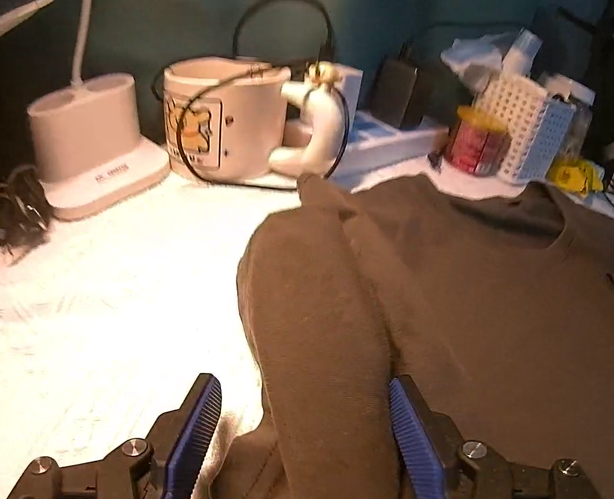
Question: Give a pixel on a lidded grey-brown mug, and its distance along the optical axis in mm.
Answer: There isn't a lidded grey-brown mug in this view.

Question: Do you see a mug anywhere?
Answer: Yes.

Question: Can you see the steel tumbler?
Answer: No.

